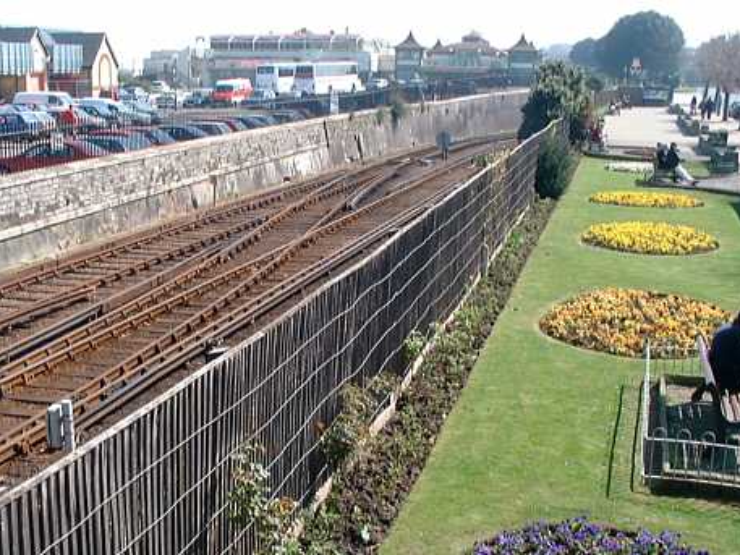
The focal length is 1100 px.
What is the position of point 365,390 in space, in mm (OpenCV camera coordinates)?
(-47, 1084, 10523)

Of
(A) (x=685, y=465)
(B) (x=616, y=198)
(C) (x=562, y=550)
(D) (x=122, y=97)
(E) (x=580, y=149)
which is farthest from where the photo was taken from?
(D) (x=122, y=97)

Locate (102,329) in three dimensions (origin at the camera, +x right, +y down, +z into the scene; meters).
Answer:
(-3.59, 0.70, 14.78)

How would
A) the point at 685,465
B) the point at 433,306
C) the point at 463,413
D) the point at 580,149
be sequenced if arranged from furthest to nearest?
the point at 580,149
the point at 433,306
the point at 463,413
the point at 685,465

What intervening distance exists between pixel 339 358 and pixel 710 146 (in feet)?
130

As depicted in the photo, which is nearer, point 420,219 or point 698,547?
point 698,547

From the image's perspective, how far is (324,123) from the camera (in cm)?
3878

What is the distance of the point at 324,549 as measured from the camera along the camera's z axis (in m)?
8.25

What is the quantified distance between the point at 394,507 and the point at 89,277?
1044 centimetres

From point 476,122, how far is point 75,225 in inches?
1850

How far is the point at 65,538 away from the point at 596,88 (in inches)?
3036

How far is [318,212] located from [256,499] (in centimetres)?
1992

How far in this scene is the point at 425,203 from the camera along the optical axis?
28271mm

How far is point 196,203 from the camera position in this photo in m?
27.9

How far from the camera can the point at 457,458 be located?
427 inches

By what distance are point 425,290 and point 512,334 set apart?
8.37 feet

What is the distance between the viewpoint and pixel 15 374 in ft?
40.2

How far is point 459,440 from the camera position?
447 inches

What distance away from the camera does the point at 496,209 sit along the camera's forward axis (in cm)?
2027

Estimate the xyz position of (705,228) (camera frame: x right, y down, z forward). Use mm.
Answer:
(8040, -1165, 26420)

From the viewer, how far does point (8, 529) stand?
4.88m

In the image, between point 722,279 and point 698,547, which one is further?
point 722,279

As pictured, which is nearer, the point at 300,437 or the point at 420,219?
the point at 300,437
